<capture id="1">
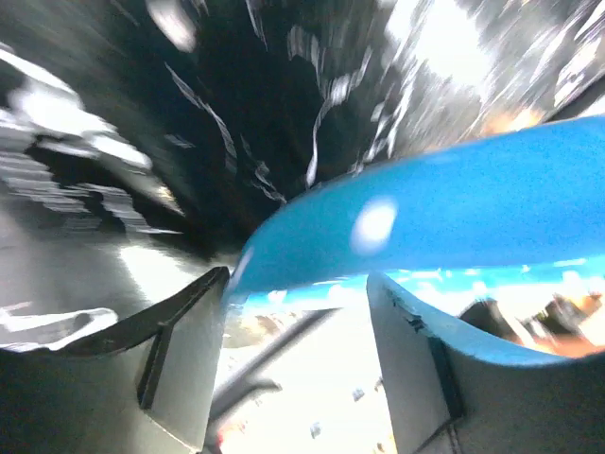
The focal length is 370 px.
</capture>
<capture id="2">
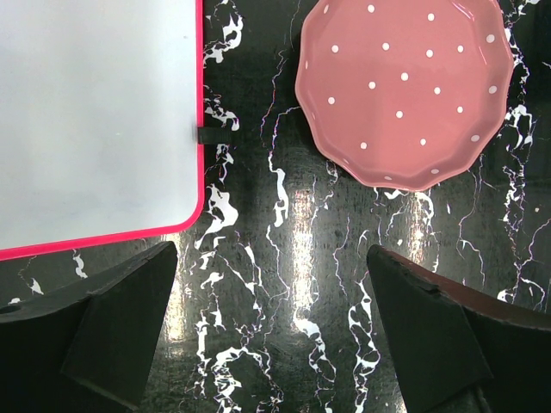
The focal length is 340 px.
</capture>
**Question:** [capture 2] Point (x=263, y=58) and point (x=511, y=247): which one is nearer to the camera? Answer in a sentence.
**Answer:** I'd say point (x=263, y=58).

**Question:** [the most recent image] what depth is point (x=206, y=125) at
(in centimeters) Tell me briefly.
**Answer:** Approximately 28.4 centimeters.

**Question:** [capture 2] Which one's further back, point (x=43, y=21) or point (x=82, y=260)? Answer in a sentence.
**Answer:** It's point (x=82, y=260).

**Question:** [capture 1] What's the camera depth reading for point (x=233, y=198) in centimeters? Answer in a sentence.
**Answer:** It's roughly 12.9 centimeters from the lens.

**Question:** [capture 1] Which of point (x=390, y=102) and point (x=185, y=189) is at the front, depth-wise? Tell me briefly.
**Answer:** Point (x=185, y=189), by the look of it.

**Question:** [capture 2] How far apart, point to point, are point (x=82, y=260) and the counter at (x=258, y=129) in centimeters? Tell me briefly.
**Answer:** Estimated: 18.8 centimeters.

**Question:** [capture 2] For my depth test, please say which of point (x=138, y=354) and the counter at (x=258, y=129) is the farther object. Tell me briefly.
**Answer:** The counter at (x=258, y=129), by depth.

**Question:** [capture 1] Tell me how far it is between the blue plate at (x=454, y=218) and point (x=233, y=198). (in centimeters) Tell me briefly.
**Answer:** Roughly 7.3 centimeters.

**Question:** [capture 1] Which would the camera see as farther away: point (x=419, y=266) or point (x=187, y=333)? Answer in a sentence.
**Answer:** Point (x=419, y=266) is further away.

